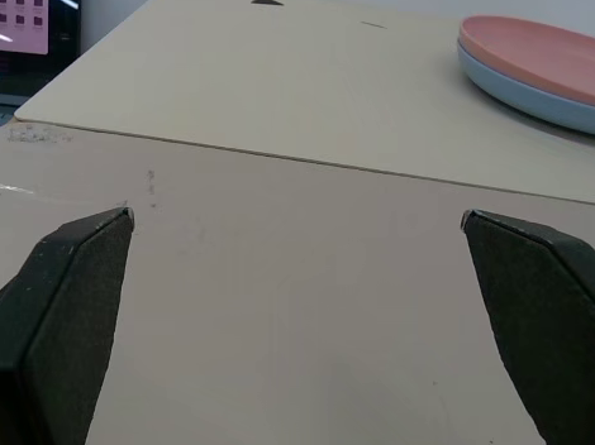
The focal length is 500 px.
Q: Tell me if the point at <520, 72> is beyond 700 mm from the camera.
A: no
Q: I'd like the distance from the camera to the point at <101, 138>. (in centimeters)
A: 24.8
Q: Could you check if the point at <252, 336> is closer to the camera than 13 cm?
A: no
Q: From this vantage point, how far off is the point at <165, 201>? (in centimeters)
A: 21.5
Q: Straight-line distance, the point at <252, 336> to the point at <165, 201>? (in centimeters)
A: 8.3
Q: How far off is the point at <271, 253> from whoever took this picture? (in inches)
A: 7.8
